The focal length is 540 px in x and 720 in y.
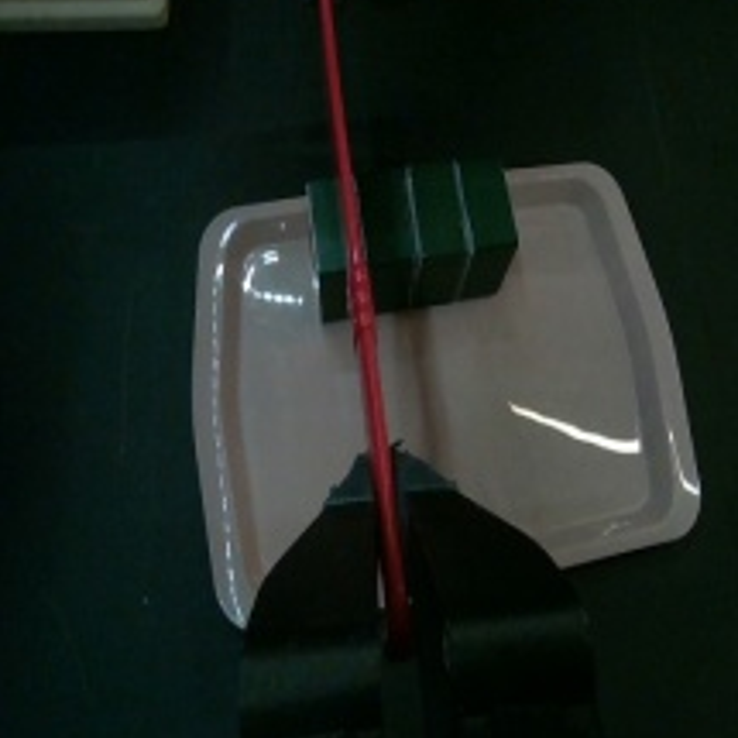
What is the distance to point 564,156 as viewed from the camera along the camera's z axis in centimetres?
31.2

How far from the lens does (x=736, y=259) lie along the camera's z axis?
0.300 meters

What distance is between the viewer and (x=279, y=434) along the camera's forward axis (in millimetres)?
262

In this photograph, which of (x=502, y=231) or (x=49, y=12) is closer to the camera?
(x=502, y=231)

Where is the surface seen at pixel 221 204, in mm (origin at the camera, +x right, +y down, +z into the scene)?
(-79, -66, 292)

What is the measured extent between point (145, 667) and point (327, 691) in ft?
0.648

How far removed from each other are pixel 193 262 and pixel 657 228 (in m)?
0.256

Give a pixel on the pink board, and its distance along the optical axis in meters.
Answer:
[595, 430], 0.270 meters

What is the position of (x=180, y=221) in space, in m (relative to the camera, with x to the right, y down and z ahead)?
(-0.100, -0.059, 0.289)

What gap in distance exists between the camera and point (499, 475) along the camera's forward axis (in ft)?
0.859

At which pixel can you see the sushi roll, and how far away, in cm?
[441,238], 25.0 cm

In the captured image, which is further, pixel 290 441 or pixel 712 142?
pixel 712 142

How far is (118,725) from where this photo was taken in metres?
0.228

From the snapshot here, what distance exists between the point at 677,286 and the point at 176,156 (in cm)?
28.2

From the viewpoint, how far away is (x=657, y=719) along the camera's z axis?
0.780 ft

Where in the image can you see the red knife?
(355,259)

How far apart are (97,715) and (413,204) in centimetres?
22.0

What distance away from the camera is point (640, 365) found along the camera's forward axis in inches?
10.89

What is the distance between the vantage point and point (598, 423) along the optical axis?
10.66 inches
